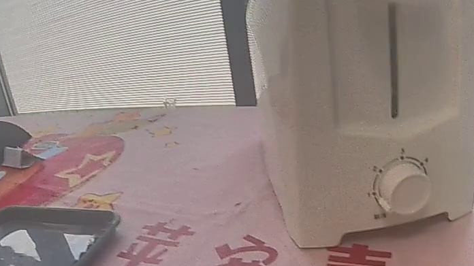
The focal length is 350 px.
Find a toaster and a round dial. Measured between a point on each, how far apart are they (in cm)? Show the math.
Toaster: pixel (366, 63), depth: about 18.3 cm
Round dial: pixel (402, 190), depth: about 19.7 cm
Difference across the image: about 7.4 cm
Depth difference = 19.7 - 18.3 = 1.4 cm
Straight-line distance = sqrt(difference across the image^2 + depth difference^2) = sqrt(7.4^2 + 1.4^2) = 7.5 cm
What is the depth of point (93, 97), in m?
1.192
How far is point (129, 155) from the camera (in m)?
0.424
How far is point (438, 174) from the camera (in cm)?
20.9
